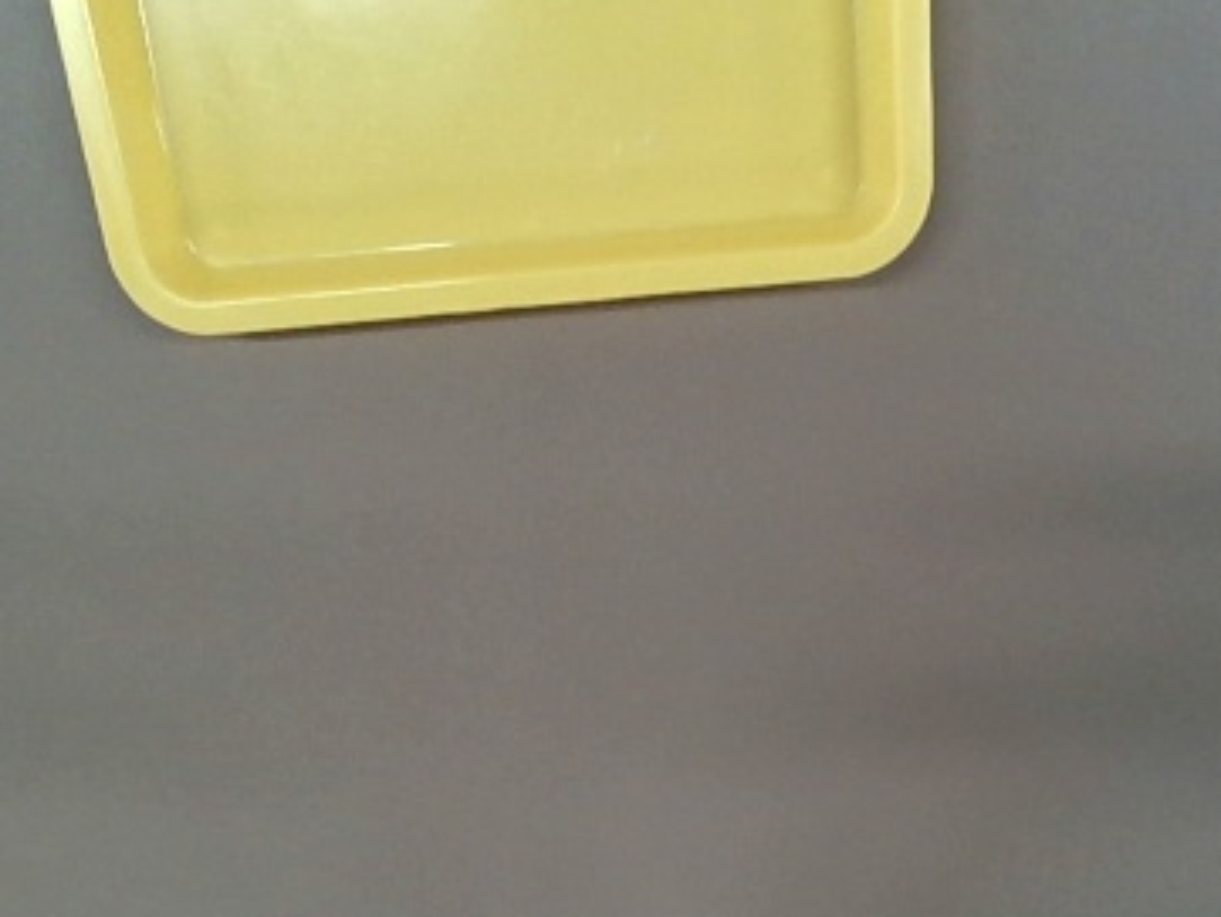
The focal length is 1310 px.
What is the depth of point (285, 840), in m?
0.655
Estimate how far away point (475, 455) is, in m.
0.587
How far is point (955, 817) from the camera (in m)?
0.655
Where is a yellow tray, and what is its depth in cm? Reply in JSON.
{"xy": [417, 59], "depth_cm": 52.8}
